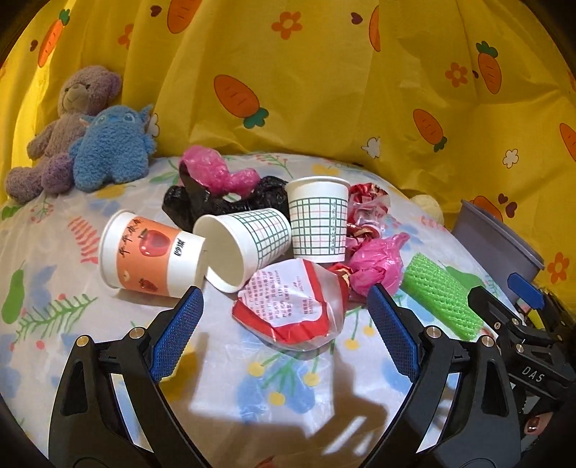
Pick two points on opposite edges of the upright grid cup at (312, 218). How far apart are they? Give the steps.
Actual size ≈ 5.4 cm
Endpoints: (290, 217), (346, 221)
Apparent size = √((346 − 290)² + (221 − 217)²) = 56 px
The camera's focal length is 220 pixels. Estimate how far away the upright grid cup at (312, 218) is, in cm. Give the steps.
Distance = focal length × actual size / apparent size = 220 × 5.4 / 56 = 21.2 cm
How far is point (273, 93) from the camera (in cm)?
44.4
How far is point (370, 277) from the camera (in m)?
0.172
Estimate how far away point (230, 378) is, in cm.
11.7
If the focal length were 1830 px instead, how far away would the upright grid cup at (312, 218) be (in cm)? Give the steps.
Distance = focal length × actual size / apparent size = 1830 × 5.4 / 56 = 176.5 cm
